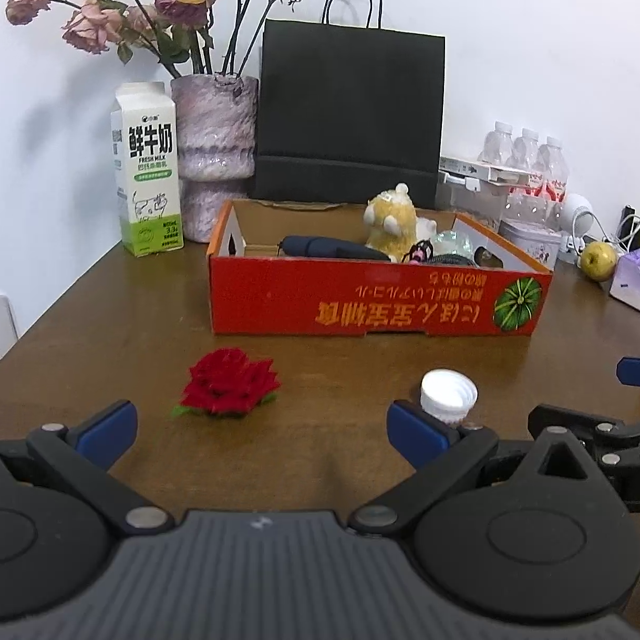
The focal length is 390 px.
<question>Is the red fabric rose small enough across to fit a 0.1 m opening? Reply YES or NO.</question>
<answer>YES</answer>
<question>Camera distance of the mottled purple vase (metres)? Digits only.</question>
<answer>0.457</answer>
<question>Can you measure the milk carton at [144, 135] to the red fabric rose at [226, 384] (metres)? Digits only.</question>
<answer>0.362</answer>
